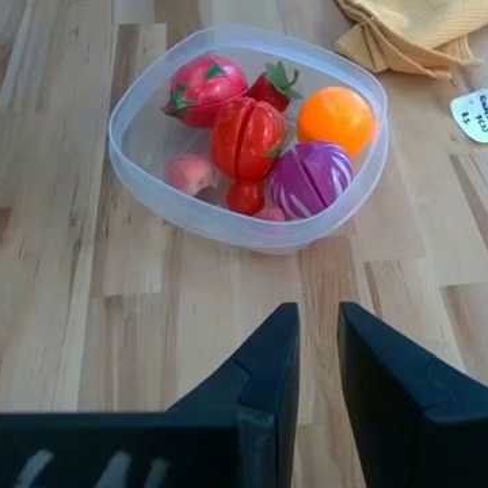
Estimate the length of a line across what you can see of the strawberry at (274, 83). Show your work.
Real size ≈ 3.4 cm
Edges: (259, 76), (301, 97)
Size in pixels = sqrt((301 - 259)^2 + (97 - 76)^2) = 47 px
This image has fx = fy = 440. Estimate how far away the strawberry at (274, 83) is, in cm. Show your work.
Distance = focal length * real size / size in pixels = 440 * 3.4 / 47 = 31.8 cm
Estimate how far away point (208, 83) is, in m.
0.304
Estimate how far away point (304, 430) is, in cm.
24.0
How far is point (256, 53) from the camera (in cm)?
33.7
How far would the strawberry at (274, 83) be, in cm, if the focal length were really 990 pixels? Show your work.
Distance = focal length * real size / size in pixels = 990 * 3.4 / 47 = 71.6 cm
